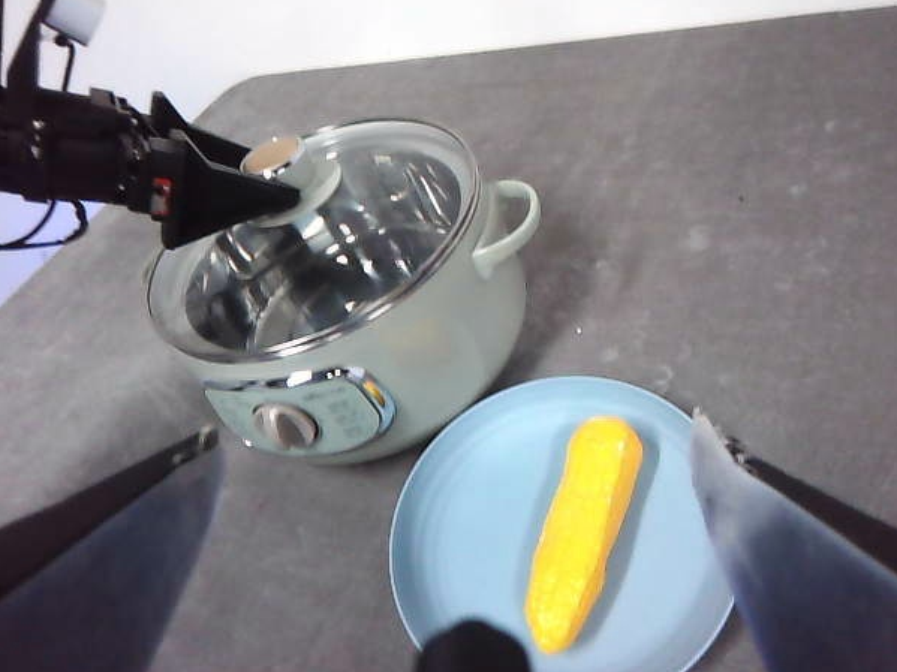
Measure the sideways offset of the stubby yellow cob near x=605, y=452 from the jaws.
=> Right by 81 millimeters.
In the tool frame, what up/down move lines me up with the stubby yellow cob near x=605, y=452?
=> Down by 137 millimeters.
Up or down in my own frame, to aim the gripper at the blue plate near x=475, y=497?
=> Down.
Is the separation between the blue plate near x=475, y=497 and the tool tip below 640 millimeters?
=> Yes.
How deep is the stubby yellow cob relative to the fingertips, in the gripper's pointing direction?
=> 211 millimeters.
